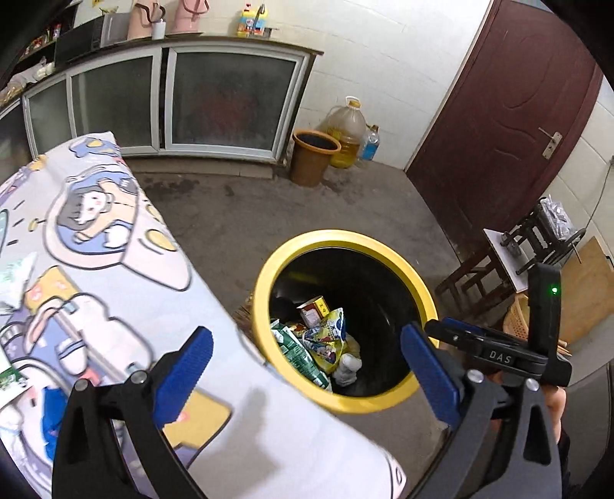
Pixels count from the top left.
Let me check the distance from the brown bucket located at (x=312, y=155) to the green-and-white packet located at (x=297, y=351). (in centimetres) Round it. 101 centimetres
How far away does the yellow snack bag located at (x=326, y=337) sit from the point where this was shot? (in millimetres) 417 millimetres
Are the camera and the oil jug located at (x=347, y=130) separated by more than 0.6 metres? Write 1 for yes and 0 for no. 1
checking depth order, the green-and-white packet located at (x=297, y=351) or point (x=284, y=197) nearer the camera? the green-and-white packet located at (x=297, y=351)
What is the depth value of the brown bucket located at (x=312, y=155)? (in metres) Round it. 1.13 metres
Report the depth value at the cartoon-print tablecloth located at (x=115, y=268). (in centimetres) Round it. 18 centimetres
